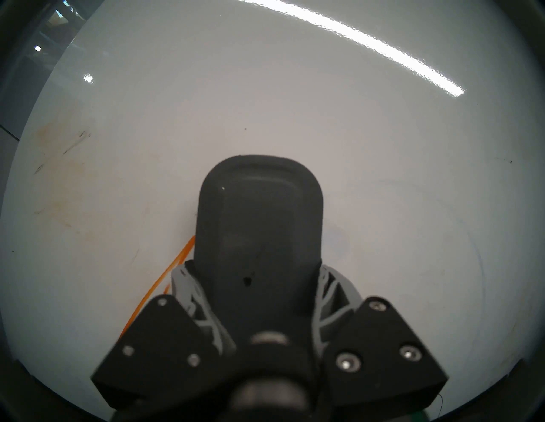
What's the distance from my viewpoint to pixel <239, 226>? 89 mm
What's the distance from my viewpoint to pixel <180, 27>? 116 mm
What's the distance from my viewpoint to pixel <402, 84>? 119 mm
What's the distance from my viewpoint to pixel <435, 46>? 121 mm
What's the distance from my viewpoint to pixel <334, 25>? 119 mm
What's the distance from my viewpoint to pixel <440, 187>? 118 mm
